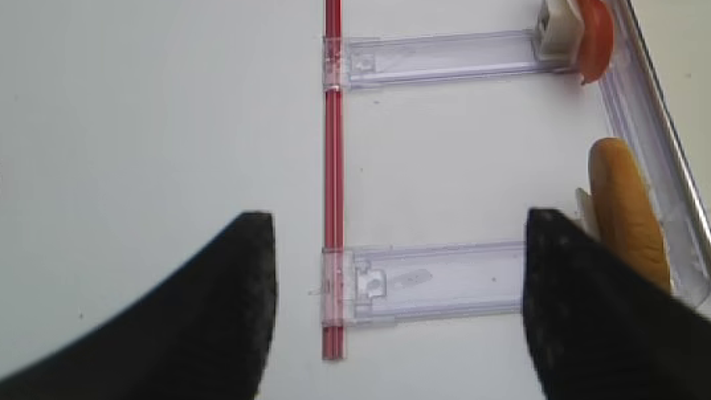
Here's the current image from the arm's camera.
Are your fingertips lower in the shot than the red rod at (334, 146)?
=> Yes.
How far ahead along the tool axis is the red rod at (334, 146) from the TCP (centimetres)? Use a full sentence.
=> The fingertips would come level with the red rod at (334, 146) after a forward move of 24.0 centimetres.
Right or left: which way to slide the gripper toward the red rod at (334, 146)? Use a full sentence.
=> In the photo, the red rod at (334, 146) is found to the left of the gripper.
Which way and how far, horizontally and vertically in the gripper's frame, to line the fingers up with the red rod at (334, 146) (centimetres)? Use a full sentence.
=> To center the red rod at (334, 146) on the tool axis, the gripper moves 3.4 centimetres to the left and 8.9 centimetres down.
